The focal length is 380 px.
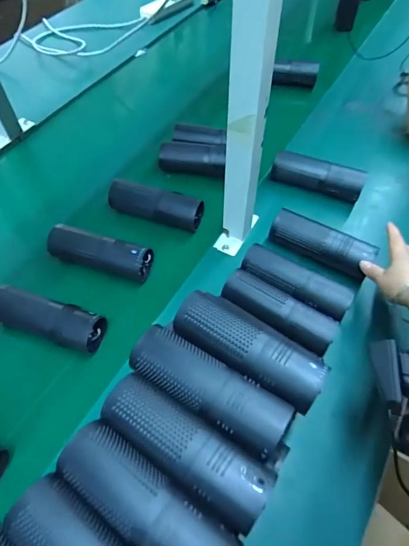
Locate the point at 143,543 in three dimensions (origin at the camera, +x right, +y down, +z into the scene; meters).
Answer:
(-0.046, 0.206, 0.288)

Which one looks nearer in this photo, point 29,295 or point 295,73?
point 29,295

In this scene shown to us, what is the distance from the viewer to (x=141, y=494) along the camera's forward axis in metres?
0.304

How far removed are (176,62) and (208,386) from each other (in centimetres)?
98.5

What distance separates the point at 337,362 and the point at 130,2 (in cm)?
126.8

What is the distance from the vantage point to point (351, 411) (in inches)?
18.87

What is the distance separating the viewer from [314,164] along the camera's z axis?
68.2cm

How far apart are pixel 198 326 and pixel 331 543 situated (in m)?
0.272

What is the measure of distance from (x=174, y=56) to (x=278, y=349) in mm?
972

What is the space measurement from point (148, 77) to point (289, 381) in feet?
3.125

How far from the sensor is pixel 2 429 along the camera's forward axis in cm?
48.1

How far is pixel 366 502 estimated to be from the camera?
42.5 cm

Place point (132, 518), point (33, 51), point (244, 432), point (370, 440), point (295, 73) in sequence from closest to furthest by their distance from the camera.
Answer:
point (132, 518) → point (244, 432) → point (370, 440) → point (295, 73) → point (33, 51)

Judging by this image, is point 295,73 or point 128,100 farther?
point 128,100

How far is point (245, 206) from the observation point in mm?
579

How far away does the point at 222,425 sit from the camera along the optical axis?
1.131ft

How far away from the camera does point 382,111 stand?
2.867 feet

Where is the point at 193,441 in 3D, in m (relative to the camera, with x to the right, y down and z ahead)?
(-0.009, 0.144, 0.325)

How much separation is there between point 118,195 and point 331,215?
1.258 feet

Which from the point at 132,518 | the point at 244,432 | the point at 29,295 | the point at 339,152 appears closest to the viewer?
the point at 132,518

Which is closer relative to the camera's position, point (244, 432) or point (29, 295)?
point (244, 432)

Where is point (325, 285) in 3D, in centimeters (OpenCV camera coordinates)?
(16.8, 1.8, 52.7)

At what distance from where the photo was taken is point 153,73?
1.035 metres
